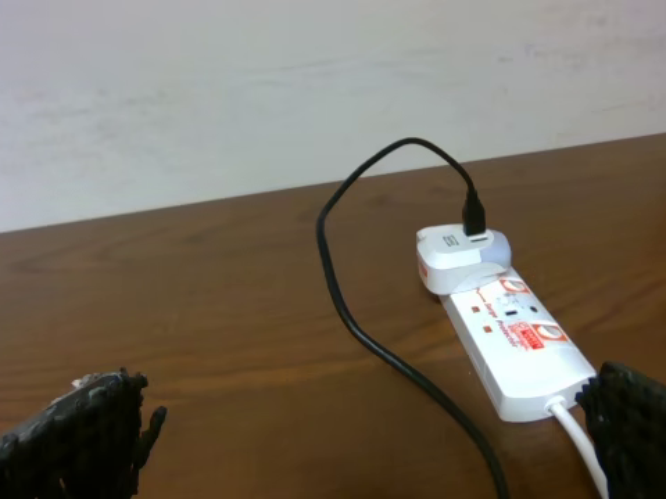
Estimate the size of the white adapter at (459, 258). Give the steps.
Physical span ≈ 7.0 cm
Edge pixels: (420, 262), (511, 253)
Apparent span = √((511 − 420)² + (262 − 253)²) = 91 px
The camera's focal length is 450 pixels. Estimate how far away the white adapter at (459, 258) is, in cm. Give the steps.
Depth = focal length × physical span ÷ apparent span = 450 × 7.0 ÷ 91 = 34.6 cm
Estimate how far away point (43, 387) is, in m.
0.342
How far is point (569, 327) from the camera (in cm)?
33.4
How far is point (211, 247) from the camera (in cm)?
50.2
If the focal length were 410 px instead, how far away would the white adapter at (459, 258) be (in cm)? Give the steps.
Depth = focal length × physical span ÷ apparent span = 410 × 7.0 ÷ 91 = 31.5 cm
